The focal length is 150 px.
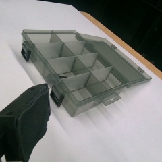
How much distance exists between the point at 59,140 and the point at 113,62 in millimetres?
262

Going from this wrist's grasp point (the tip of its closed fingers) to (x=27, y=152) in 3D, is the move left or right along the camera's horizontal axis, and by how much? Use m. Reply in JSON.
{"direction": "left", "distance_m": 0.046}

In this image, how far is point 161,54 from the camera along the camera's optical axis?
1.812 metres

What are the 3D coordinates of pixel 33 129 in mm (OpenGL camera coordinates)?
(-23, -24, -75)

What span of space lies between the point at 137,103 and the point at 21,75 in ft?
0.772

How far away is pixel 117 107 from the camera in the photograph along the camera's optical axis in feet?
0.916

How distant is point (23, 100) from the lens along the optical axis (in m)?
0.074

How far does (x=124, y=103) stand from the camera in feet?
0.966

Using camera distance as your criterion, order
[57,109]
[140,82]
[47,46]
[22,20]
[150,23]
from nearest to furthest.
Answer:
[57,109] → [47,46] → [140,82] → [22,20] → [150,23]

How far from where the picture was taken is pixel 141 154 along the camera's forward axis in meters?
0.221

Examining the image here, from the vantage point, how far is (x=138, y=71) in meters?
0.399

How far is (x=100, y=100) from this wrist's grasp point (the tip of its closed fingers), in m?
0.140

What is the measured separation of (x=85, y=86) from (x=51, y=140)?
12.2 cm

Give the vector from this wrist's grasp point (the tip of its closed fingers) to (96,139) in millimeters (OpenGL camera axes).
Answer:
(2, -81, -109)

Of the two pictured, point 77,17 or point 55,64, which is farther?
point 77,17

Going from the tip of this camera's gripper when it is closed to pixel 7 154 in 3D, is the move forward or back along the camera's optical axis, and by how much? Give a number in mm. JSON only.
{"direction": "back", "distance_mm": 44}

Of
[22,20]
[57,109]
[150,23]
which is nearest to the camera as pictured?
[57,109]

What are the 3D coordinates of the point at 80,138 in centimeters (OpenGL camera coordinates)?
(0.0, -8.3, -21.4)

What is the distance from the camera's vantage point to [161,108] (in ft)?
1.054

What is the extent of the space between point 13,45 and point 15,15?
14.6 centimetres

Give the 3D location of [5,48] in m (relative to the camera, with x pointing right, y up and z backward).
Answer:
(-0.147, 0.063, -0.307)

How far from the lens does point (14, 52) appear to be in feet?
1.005

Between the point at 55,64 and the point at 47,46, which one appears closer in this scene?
the point at 55,64

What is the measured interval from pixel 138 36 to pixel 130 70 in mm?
1289

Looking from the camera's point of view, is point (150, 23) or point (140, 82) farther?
point (150, 23)

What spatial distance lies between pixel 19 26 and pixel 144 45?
4.721ft

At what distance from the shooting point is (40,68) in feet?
0.915
